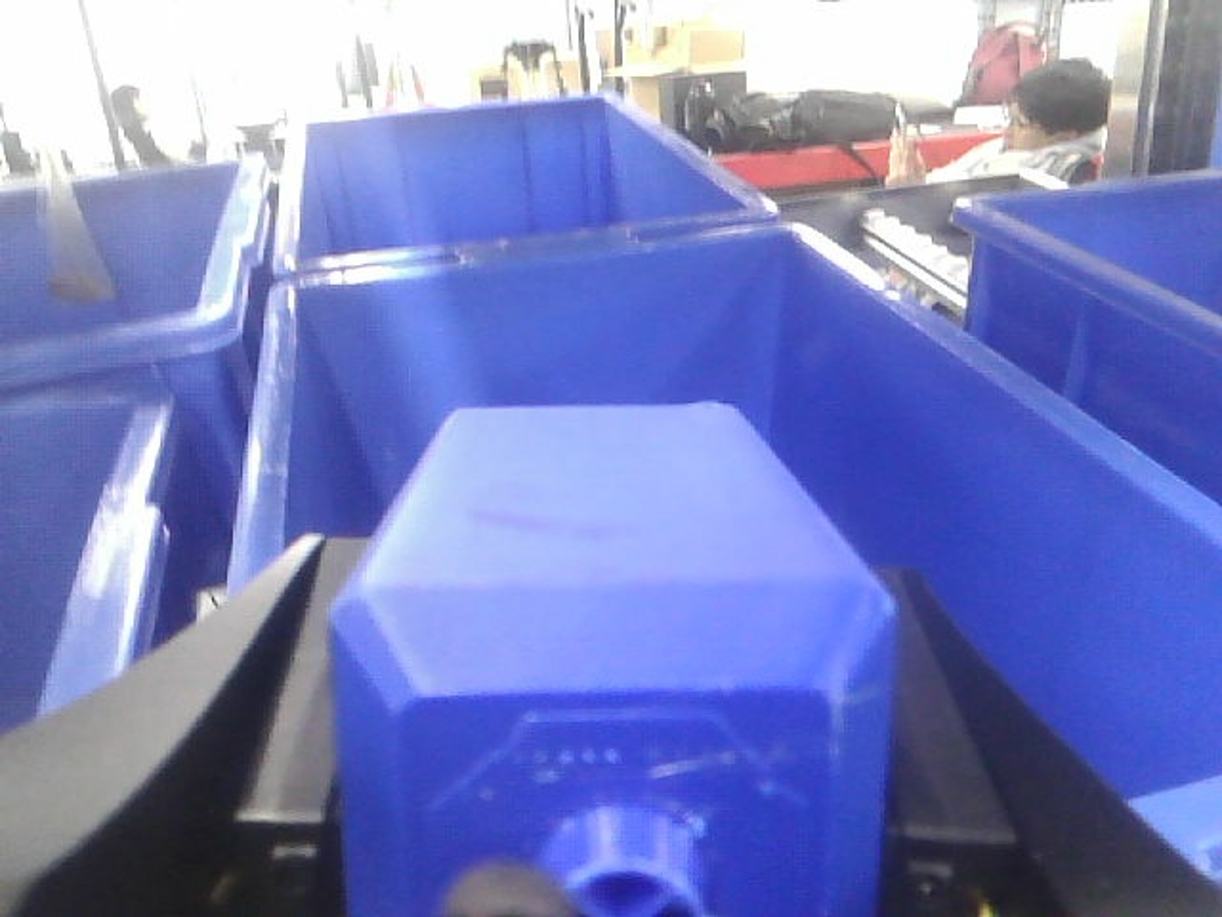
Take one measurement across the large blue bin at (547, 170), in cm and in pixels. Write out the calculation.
True span ≈ 35.3 cm
Opposite edges: (281, 201), (701, 153)
Apparent span = √((701 - 281)² + (201 - 153)²) = 423 px
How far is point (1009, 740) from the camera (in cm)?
8.3
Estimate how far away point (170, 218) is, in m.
0.750
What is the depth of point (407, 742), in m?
0.067
